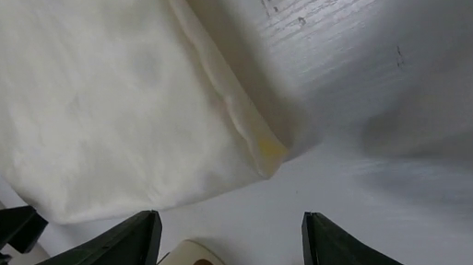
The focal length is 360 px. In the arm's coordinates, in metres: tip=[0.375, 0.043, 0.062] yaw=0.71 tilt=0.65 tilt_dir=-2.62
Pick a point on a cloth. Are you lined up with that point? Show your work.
Cloth: pixel (83, 72)
Where the gripper would land if it went straight down: (275, 174)
Gap right in the image ≈ -0.149 m
Gap up in the image ≈ 0.006 m
Image right, in the arm's axes = (cos(yaw), sin(yaw)) = (cos(0.71), sin(0.71)) = (0.758, 0.652)
Image up, in the arm's axes = (-sin(yaw), cos(yaw)) = (-0.652, 0.758)
Move = gap right * image right + gap up * image up = -0.149 * (0.758, 0.652) + 0.006 * (-0.652, 0.758) = (-0.117, -0.093) m
Target = tip + move = (0.375, 0.043) + (-0.117, -0.093) = (0.258, -0.050) m
Distance to move = sqrt((-0.117)^2 + (-0.093)^2) = 0.149 m
Lined up (within 0.02 m)? 0.149 >= 0.02, so no
